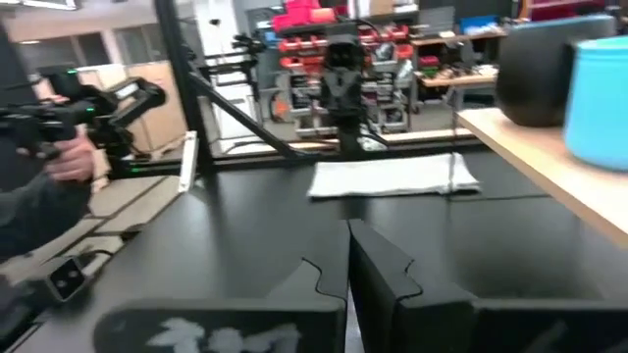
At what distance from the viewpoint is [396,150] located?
0.729 meters

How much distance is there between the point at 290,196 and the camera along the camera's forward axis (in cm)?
61.3

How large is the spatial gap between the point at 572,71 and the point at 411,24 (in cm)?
205.2

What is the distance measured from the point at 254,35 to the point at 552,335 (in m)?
3.719

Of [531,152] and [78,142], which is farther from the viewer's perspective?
[78,142]

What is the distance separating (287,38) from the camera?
2306 mm

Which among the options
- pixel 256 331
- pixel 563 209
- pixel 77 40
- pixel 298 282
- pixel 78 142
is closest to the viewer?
pixel 256 331

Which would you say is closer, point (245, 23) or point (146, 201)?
point (146, 201)

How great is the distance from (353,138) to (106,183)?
655 mm

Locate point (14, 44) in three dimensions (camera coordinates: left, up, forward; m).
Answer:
(1.977, 0.878, 2.066)

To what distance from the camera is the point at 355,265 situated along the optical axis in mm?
86

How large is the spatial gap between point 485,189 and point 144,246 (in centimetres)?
57.5

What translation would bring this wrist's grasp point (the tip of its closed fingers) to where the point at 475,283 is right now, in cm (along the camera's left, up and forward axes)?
(-16.9, -10.0, 24.3)

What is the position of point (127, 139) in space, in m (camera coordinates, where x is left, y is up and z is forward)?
(0.493, 0.100, 0.825)

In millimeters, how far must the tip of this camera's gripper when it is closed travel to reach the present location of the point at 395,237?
362

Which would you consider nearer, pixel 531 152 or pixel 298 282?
pixel 298 282

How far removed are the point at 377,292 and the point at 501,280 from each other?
353 mm

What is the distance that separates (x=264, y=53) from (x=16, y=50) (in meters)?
2.153

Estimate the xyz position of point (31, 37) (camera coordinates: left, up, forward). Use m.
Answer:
(2.795, 1.386, 3.098)

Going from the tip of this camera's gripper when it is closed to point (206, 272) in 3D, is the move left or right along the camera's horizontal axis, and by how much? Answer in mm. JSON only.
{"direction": "left", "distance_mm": 158}

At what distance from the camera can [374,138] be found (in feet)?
2.496

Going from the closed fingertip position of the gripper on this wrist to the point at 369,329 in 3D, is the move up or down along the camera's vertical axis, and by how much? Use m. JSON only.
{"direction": "down", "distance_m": 0.019}

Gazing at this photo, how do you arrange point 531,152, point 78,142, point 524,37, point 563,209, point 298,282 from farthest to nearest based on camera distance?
point 78,142 → point 563,209 → point 524,37 → point 531,152 → point 298,282

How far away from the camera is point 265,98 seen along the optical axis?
12.371 feet

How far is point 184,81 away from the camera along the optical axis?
712 millimetres

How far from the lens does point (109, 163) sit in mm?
828

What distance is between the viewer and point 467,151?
70.9cm
